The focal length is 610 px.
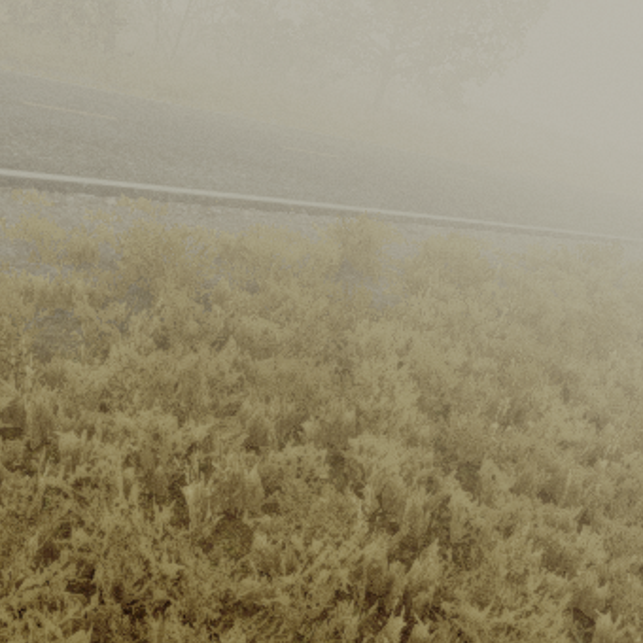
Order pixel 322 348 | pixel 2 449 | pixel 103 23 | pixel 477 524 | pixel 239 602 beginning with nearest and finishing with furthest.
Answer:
pixel 239 602
pixel 477 524
pixel 2 449
pixel 322 348
pixel 103 23

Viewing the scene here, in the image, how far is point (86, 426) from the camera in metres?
4.59

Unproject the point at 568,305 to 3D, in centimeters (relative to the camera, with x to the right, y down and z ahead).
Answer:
(382, -25, 892)

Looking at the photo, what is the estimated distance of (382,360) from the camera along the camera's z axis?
5.97 metres

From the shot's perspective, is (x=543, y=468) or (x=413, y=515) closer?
(x=413, y=515)

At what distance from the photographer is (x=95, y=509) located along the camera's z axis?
12.0 feet

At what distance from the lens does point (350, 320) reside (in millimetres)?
6899

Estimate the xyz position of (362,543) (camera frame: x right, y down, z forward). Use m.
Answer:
(0.27, 1.42, 3.73)

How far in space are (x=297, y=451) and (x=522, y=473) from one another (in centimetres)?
202

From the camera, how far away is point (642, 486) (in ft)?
15.3

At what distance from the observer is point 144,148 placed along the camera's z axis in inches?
439

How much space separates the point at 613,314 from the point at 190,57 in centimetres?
2484

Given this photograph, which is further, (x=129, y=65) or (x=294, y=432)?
(x=129, y=65)

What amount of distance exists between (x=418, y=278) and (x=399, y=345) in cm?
256

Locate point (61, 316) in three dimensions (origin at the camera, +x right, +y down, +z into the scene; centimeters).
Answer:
(-226, 0, 594)

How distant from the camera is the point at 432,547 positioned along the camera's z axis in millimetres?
3900

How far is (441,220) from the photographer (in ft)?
41.7

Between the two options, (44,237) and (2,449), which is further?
(44,237)

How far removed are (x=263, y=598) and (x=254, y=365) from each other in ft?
7.72

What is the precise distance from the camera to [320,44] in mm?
27322

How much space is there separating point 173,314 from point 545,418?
3548 mm

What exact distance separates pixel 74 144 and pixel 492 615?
9.40m

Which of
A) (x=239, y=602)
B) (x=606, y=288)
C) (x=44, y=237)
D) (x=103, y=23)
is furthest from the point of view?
(x=103, y=23)
